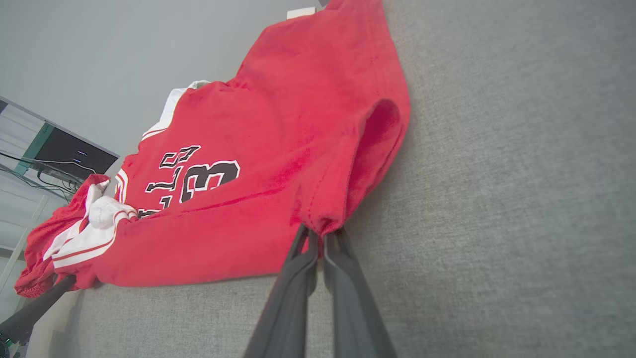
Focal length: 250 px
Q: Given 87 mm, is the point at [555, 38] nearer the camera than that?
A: no
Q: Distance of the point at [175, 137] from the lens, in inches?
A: 11.6 in
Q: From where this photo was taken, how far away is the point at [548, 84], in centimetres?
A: 10.9 cm
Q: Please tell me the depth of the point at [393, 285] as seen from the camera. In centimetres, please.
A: 10.7 cm
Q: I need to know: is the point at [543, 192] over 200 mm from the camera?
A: no
